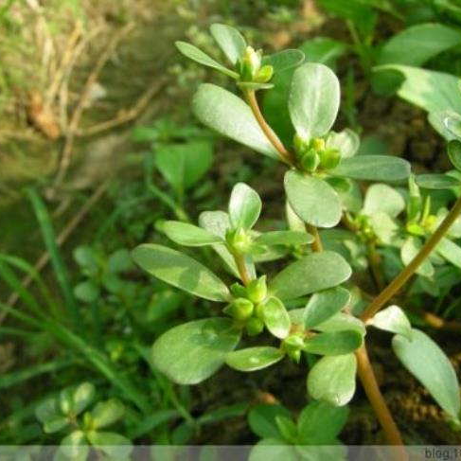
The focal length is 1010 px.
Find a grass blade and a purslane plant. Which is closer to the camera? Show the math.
Grass blade: pixel (55, 256), depth ≈ 32.2 cm
Purslane plant: pixel (323, 206), depth ≈ 20.0 cm
Comparison: 20.0 < 32.2
Answer: purslane plant
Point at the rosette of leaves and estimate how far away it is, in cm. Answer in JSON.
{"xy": [254, 302], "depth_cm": 20.6}
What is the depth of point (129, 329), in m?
0.318
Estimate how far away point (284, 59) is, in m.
0.212
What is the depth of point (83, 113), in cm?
43.2
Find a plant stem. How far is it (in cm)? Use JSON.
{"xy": [417, 257], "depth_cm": 22.3}
